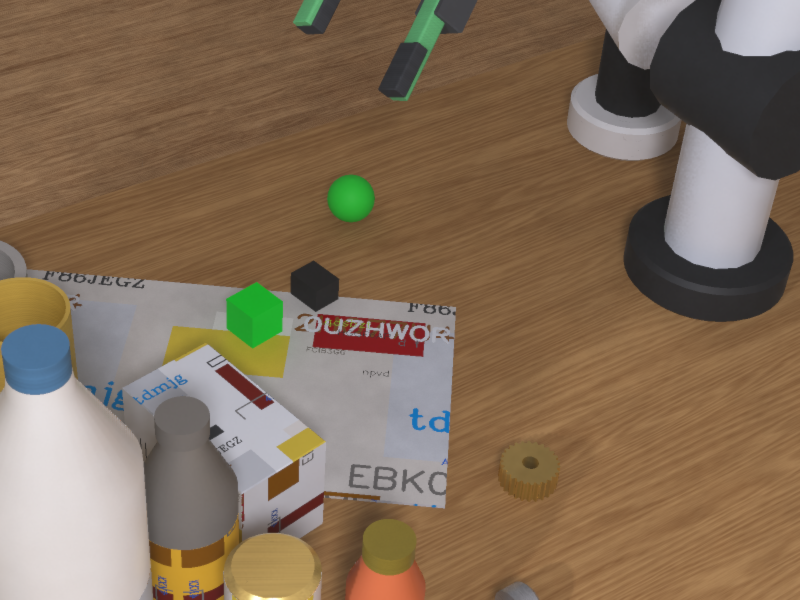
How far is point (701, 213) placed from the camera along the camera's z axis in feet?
3.847

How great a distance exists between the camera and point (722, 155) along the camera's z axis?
1.134 metres

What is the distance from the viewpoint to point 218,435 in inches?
37.85

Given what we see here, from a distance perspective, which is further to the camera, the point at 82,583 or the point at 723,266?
the point at 723,266

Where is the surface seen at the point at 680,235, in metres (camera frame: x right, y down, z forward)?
(0.222, -0.051, 1.198)

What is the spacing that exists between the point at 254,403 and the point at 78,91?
201.4cm

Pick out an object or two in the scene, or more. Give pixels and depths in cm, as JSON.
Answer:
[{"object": "block", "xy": [314, 286], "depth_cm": 117.0}, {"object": "bottle", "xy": [189, 504], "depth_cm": 83.4}]

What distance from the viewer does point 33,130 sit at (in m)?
2.770

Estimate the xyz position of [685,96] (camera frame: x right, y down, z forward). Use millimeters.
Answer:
(212, -151, 1123)

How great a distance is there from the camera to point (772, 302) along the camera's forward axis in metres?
1.209

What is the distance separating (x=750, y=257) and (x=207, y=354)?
45.4 centimetres

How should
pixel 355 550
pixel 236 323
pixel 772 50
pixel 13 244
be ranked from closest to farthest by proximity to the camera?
pixel 355 550 < pixel 772 50 < pixel 236 323 < pixel 13 244

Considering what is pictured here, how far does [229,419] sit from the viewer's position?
0.973m

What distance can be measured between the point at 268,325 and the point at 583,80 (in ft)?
1.423

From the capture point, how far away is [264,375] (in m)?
1.121

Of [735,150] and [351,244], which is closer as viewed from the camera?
[735,150]

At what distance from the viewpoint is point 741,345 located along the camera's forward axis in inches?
46.60

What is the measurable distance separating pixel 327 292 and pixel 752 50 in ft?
1.199
